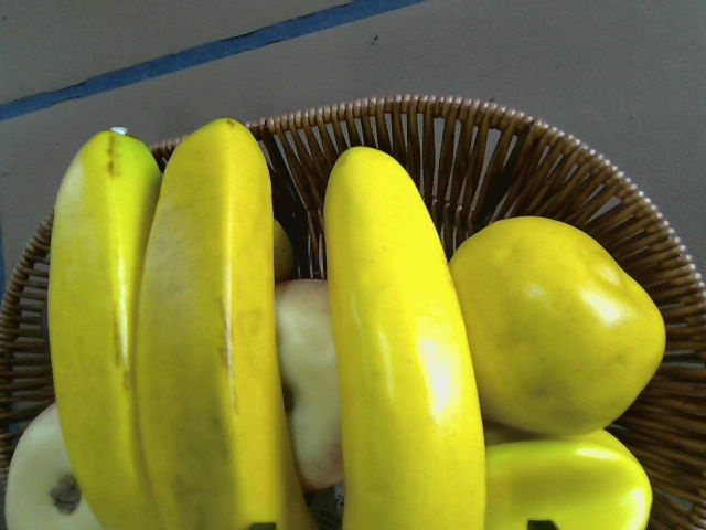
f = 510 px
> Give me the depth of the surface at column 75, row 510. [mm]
About 189 mm.
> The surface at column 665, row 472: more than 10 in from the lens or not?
No.
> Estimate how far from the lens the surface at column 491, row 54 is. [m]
About 0.237 m.
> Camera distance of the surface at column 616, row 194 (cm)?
About 18.4 cm.
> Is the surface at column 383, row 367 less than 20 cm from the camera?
Yes.
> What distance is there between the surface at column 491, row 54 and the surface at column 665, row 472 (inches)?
About 7.4 in.
